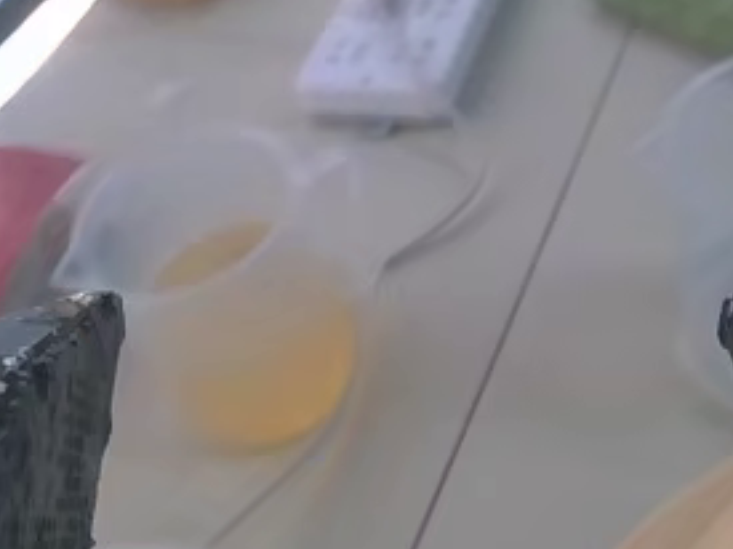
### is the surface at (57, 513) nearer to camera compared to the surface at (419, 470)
yep

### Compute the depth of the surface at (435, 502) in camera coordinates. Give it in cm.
40.9 cm

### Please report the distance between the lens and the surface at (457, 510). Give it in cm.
40.5 cm

